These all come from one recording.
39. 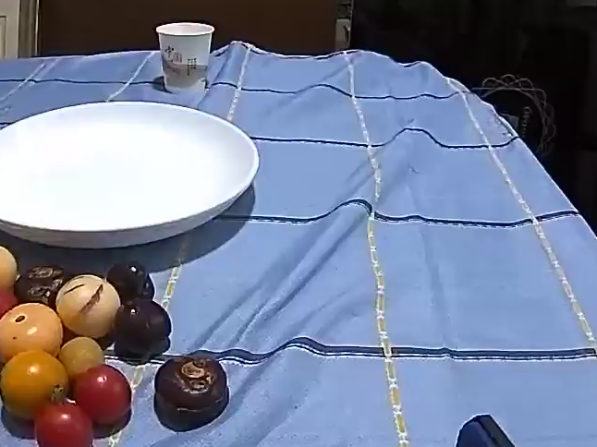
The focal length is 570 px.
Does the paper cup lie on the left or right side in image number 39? left
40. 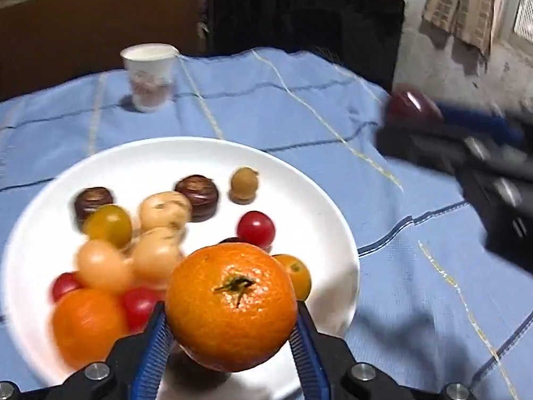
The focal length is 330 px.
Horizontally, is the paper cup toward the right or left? left
